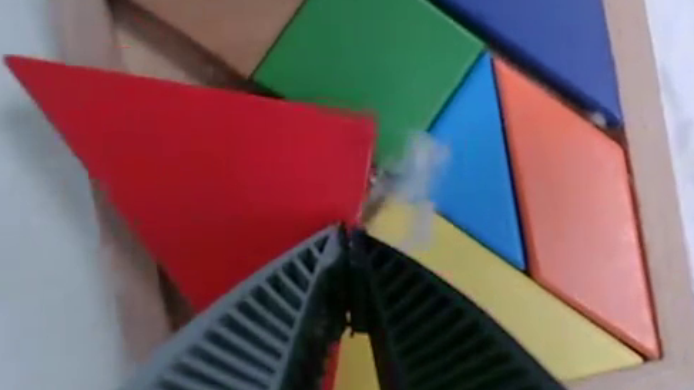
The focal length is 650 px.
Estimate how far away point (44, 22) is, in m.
0.120
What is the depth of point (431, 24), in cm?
12.3
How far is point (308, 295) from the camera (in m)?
0.102
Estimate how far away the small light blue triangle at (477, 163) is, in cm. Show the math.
Actual size ≈ 1.4 cm
Opposite edges: (437, 171), (507, 159)
Size in the image = √((507 − 437)² + (171 − 159)²) = 71 px
Depth = focal length × actual size ÷ size in the image = 650 × 1.4 ÷ 71 = 12.8 cm
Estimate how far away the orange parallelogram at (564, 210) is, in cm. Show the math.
Actual size ≈ 2.4 cm
Opposite edges: (520, 218), (633, 198)
Size in the image = √((633 − 520)² + (218 − 198)²) = 115 px
Depth = focal length × actual size ÷ size in the image = 650 × 2.4 ÷ 115 = 13.6 cm
